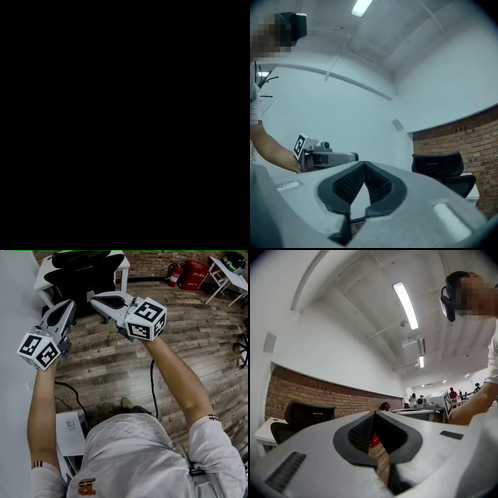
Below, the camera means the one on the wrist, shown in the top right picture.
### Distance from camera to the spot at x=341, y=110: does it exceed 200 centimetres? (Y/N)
N

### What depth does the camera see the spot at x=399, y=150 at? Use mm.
roughly 1305 millimetres

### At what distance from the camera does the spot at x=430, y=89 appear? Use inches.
roughly 41.8 inches

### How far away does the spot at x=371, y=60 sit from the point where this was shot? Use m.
roughly 1.541 metres

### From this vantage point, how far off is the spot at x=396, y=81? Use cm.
roughly 177.7 centimetres

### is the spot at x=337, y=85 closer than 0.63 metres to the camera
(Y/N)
N

